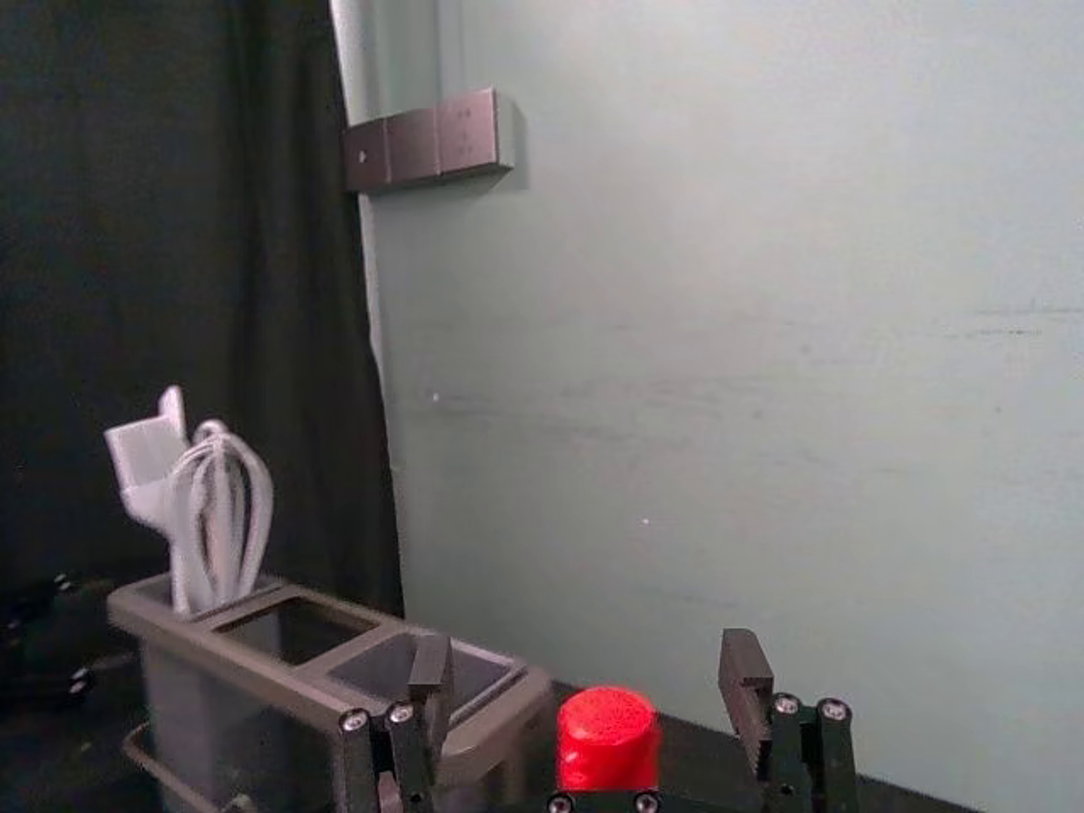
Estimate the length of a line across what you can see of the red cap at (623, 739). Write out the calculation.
Actual span ≈ 3.1 cm
Endpoints: (558, 739), (659, 739)
Apparent span = 659 − 558 = 101 px
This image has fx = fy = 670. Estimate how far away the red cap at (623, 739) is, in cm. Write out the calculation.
Distance = focal length × actual span / apparent span = 670 × 3.1 / 101 = 20.6 cm
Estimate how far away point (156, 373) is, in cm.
83.2
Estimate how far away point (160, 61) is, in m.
0.80
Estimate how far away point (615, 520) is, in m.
0.82
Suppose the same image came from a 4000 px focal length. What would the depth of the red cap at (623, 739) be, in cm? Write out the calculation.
Distance = focal length × actual span / apparent span = 4000 × 3.1 / 101 = 122.8 cm
